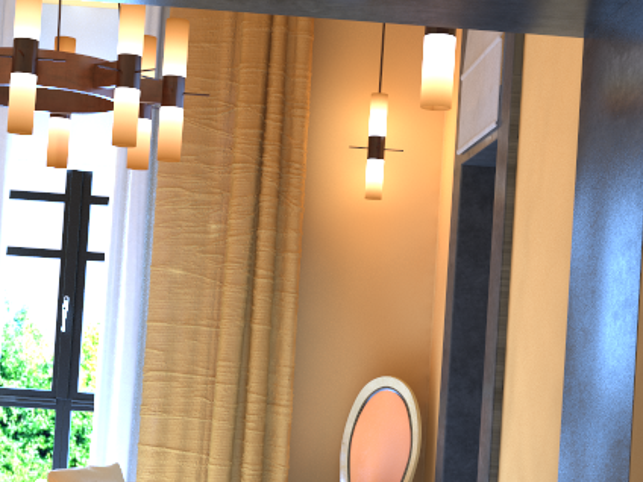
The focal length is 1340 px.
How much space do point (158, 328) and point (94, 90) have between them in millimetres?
2148

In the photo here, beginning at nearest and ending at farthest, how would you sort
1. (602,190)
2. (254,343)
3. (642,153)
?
(642,153) → (602,190) → (254,343)

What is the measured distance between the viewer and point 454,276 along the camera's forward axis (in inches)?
244

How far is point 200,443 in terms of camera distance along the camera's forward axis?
672 cm

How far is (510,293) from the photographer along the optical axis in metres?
5.10

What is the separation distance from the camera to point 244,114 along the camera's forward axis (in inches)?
266

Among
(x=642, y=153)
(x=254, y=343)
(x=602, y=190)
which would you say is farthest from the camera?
(x=254, y=343)

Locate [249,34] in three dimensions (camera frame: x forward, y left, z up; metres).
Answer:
(6.79, 0.36, 1.04)

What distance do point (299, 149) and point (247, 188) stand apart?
12.9 inches

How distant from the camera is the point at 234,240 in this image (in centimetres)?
672

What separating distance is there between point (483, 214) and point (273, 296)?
121 cm

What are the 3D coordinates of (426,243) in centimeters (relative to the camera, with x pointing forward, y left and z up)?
(701, -55, -1)

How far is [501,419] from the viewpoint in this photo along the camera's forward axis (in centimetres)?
508

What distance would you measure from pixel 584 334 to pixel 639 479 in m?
0.55

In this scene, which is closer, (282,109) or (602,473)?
(602,473)

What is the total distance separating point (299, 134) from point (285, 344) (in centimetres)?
106

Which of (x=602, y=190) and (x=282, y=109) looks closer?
(x=602, y=190)

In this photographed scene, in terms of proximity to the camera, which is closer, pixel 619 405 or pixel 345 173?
pixel 619 405

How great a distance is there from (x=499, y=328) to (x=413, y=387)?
6.25ft

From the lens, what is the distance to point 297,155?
6.79m

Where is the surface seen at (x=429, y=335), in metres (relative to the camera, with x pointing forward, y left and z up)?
(6.98, -0.56, -0.49)

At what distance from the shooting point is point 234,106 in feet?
22.4

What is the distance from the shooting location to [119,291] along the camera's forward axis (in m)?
6.80
